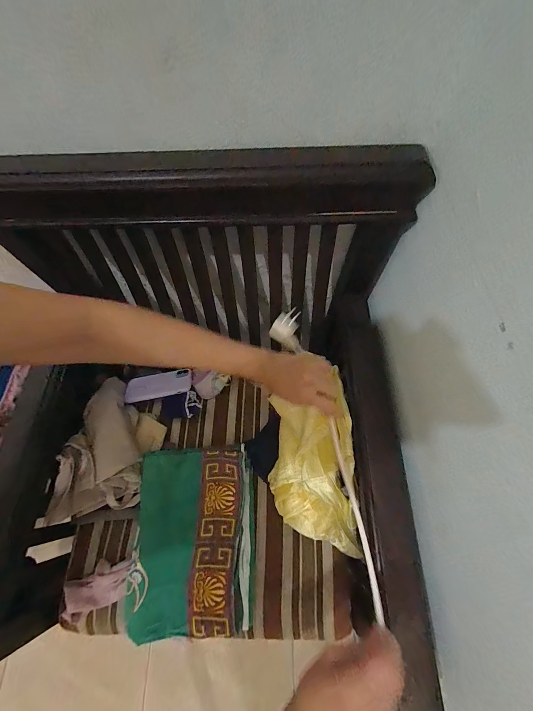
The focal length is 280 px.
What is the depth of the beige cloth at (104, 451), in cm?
56.6
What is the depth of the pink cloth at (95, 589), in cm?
50.9
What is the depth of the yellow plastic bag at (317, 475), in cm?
48.8
